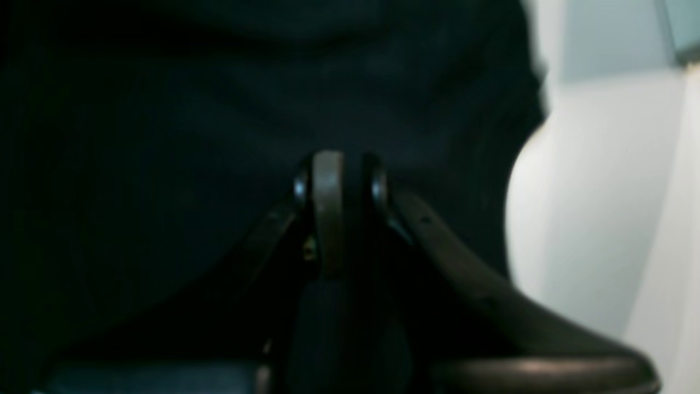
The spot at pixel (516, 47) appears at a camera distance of 19.4 centimeters.
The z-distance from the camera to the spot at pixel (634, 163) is 20.7 centimeters.
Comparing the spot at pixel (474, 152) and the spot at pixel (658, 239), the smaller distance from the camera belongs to the spot at pixel (474, 152).
